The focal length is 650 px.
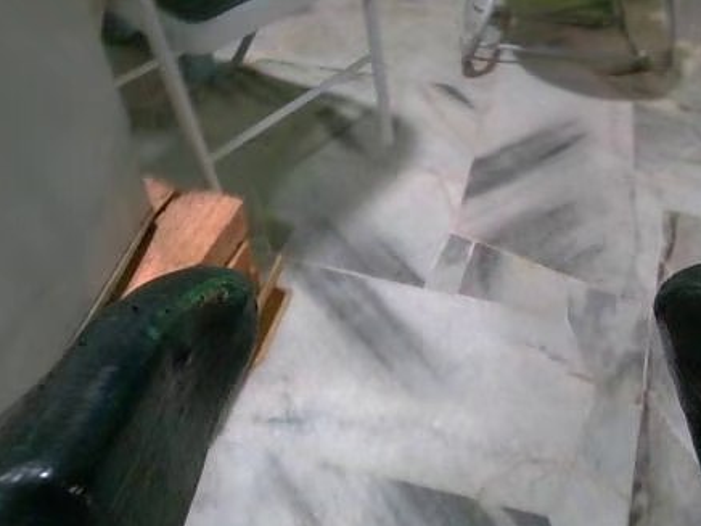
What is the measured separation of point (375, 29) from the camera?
1.121m

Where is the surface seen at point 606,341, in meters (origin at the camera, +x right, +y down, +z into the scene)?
(0.394, 0.121, 0.978)

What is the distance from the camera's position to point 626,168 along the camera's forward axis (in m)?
1.251

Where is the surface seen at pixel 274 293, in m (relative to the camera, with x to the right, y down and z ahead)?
(-0.114, 0.046, 1.008)

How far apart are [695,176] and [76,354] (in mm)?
1381

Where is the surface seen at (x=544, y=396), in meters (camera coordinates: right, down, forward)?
(0.278, 0.191, 0.919)

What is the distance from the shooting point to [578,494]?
0.830 m

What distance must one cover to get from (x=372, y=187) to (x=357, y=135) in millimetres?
154

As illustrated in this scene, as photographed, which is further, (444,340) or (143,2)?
(444,340)

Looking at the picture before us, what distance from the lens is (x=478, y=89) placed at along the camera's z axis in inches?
55.82

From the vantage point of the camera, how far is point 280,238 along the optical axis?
1109 mm

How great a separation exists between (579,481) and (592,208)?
0.531 m

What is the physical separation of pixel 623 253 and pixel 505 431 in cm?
41.9

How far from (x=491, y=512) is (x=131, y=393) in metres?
0.832

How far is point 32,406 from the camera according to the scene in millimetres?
66

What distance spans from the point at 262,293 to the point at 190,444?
912mm

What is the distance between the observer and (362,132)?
130.3 centimetres

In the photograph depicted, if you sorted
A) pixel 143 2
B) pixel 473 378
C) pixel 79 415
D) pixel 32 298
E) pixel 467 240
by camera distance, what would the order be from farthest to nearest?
pixel 467 240 → pixel 473 378 → pixel 143 2 → pixel 32 298 → pixel 79 415

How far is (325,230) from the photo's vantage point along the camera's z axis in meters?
1.121

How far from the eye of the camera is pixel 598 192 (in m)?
1.202

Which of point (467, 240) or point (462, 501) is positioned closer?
point (462, 501)

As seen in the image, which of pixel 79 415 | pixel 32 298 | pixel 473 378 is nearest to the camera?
pixel 79 415
